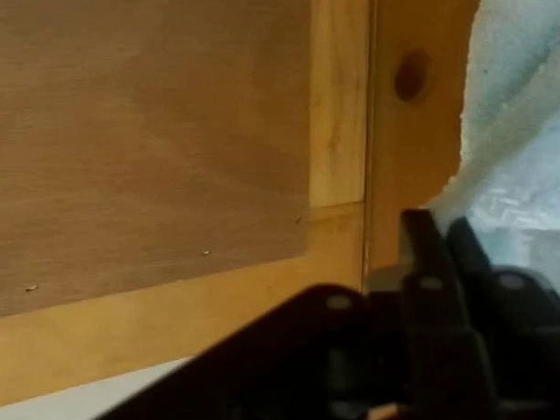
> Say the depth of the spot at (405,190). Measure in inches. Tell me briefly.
The estimated depth of the spot at (405,190) from the camera is 14.7 inches.
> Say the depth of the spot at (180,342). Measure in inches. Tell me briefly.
The estimated depth of the spot at (180,342) from the camera is 14.2 inches.
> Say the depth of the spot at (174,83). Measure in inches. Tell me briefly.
The estimated depth of the spot at (174,83) from the camera is 12.7 inches.
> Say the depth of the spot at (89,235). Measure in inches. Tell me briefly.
The estimated depth of the spot at (89,235) from the camera is 12.6 inches.
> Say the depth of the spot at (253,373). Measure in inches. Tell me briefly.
The estimated depth of the spot at (253,373) from the camera is 4.0 inches.
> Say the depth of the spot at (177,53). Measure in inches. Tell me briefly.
The estimated depth of the spot at (177,53) from the camera is 12.6 inches.
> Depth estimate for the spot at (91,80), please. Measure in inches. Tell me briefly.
The spot at (91,80) lies at roughly 11.9 inches from the camera.
